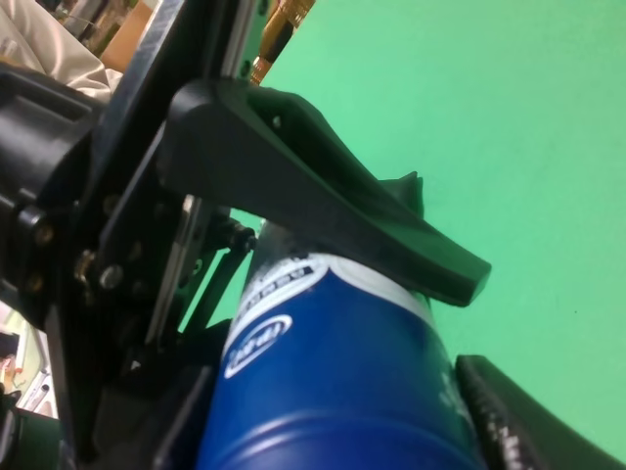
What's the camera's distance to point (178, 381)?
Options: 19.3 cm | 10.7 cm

10.7 cm

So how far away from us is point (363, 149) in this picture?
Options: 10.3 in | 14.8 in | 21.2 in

21.2 in

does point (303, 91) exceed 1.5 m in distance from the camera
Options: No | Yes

No

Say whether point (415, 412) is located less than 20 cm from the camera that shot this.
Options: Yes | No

Yes

